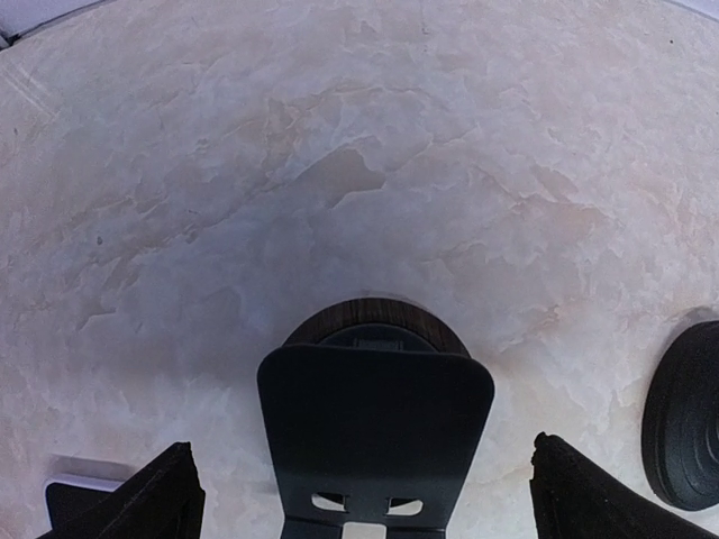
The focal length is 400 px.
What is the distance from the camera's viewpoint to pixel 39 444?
159mm

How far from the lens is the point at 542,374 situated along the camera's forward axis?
169 millimetres

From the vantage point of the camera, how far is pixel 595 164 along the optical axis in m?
0.192

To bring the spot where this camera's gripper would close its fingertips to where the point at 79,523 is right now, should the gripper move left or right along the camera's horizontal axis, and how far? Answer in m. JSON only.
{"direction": "left", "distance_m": 0.055}

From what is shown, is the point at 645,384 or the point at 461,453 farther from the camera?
the point at 645,384

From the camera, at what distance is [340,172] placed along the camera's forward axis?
7.50 inches

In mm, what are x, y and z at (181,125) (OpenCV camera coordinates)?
(-101, -82, 198)

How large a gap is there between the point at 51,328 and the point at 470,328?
22.3 cm

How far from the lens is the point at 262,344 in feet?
0.567

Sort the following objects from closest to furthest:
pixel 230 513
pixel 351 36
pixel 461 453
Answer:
pixel 461 453, pixel 230 513, pixel 351 36

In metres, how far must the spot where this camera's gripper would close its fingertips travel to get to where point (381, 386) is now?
0.029

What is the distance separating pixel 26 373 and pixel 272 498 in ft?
0.527

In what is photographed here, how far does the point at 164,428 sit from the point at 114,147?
161 millimetres

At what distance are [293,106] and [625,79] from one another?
8.70 inches

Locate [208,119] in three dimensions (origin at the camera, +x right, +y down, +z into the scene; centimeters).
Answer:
(-8.4, -8.4, 19.9)

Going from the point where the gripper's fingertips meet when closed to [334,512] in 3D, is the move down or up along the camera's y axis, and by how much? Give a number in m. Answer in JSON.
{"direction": "down", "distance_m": 0.044}

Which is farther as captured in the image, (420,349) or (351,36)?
(351,36)

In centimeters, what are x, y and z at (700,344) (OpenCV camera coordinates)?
(18.2, 3.9, 15.5)

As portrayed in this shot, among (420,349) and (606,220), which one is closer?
(420,349)

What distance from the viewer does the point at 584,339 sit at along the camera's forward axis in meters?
0.172

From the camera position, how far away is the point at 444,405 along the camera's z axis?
11.9cm

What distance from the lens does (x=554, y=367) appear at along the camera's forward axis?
0.556 ft

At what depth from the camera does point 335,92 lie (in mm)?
201

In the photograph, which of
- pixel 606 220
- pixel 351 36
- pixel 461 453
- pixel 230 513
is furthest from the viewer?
pixel 351 36

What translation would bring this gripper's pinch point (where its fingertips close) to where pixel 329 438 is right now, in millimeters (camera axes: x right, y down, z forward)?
(-12, 5, 30)

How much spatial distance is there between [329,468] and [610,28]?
1.094ft

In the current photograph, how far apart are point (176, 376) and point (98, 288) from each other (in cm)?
6.7
